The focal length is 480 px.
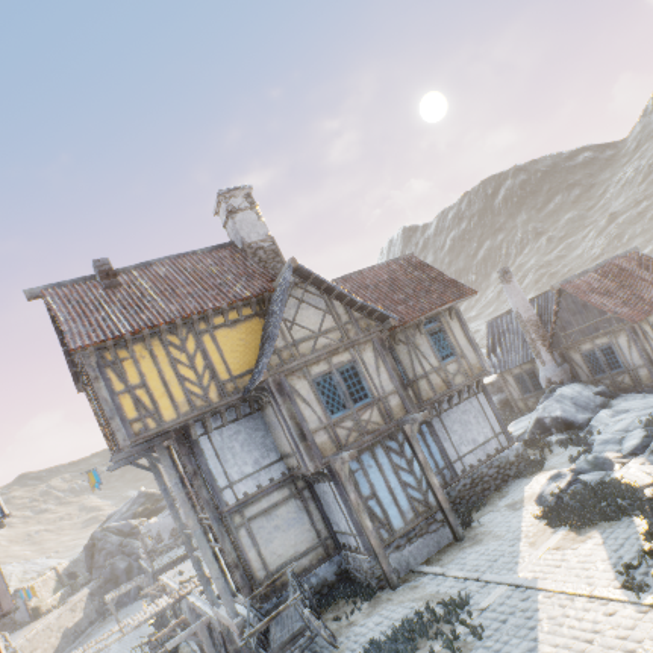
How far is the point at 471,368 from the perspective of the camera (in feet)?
60.0

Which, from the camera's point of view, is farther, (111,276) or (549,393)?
(549,393)

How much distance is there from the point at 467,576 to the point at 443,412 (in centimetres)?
690

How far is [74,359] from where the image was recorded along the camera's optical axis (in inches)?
676

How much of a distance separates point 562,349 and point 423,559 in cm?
1473

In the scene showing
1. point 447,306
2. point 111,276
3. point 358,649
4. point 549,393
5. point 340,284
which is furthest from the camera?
point 549,393

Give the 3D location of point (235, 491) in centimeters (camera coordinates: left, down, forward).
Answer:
(283, 521, 1497)

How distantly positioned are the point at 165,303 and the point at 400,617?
11435 mm

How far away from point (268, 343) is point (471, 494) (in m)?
9.30

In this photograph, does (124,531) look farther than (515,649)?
Yes

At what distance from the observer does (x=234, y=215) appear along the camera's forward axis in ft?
63.2

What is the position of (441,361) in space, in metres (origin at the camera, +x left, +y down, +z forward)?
(-4.33, 1.36, 17.96)

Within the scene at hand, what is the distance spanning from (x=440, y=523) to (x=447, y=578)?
249cm

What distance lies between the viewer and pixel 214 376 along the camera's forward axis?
15375 millimetres

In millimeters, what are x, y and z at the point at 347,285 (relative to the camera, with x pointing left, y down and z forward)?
(-877, -1573, 19561)

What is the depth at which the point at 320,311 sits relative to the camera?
51.2 feet

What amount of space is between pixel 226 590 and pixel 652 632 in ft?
36.3

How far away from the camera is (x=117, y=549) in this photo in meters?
50.7

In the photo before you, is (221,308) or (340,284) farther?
(340,284)

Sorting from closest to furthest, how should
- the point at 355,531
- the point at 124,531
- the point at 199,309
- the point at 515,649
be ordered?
the point at 515,649
the point at 355,531
the point at 199,309
the point at 124,531

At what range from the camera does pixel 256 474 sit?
15419 millimetres

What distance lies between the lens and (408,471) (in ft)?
49.1

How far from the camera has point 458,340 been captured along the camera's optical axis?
18533mm
